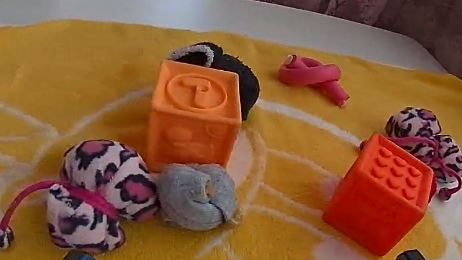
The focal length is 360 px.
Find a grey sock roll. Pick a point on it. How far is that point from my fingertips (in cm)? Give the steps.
Where the fingertips would meet: at (243, 242), depth ≈ 13.1 cm
Grey sock roll: at (197, 195), depth ≈ 17.5 cm
Forward = object depth - fingertip depth = 17.5 - 13.1 = 4.4 cm
Right of the fingertips ≈ -2.3 cm
Down from the fingertips ≈ -1.2 cm
Total distance = √(forward² + right² + down²) = √(4.4² + (-2.3)² + (-1.2)²) = 5.1 cm
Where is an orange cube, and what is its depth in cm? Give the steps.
Position in the image: (195, 117)
Edge pixels: (149, 113), (240, 127)
Apparent span = √((240 - 149)² + (127 - 113)²) = 92 px
True span ≈ 5.4 cm
Distance from the camera = focal length · true span / apparent span = 360 · 5.4 / 92 = 21.1 cm
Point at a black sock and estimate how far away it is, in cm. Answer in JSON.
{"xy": [248, 86], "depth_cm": 26.8}
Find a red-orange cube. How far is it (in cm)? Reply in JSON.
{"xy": [378, 193], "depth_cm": 21.0}
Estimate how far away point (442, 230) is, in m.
0.268
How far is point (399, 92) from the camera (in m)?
0.427
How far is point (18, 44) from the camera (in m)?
0.278
